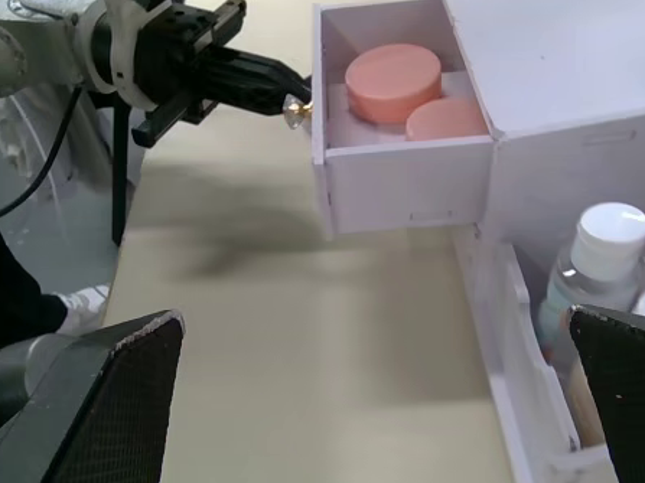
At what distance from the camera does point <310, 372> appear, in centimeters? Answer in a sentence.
The camera sees point <310, 372> at a depth of 30.0 cm.
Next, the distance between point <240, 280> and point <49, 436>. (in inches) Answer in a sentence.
The actual distance between point <240, 280> and point <49, 436> is close to 11.4 in.
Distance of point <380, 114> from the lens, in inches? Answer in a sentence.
The z-distance from the camera to point <380, 114> is 12.3 in.
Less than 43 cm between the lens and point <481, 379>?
yes
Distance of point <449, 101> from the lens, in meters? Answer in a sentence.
The range from the camera to point <449, 101> is 0.294 m.
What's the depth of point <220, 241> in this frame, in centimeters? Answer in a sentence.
The depth of point <220, 241> is 37.4 cm.
